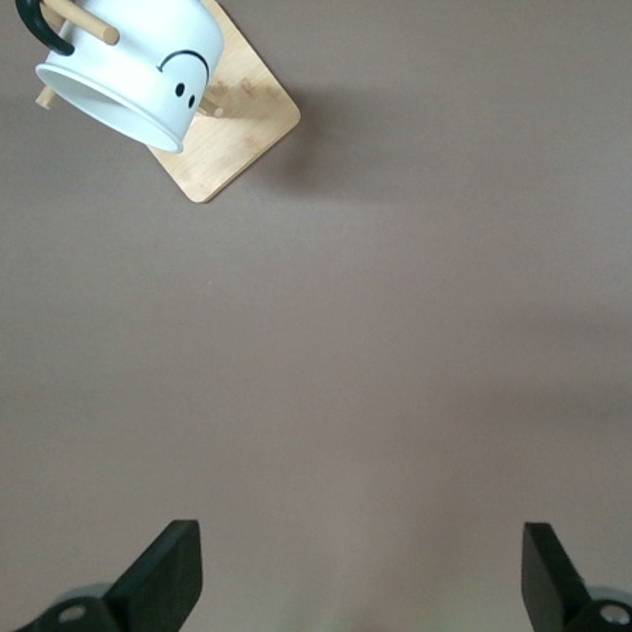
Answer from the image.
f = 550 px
In 3D, how far are the fingertips from the cup near x=140, y=85? Roughly is fine. Reply in plain English.
roughly 313 mm
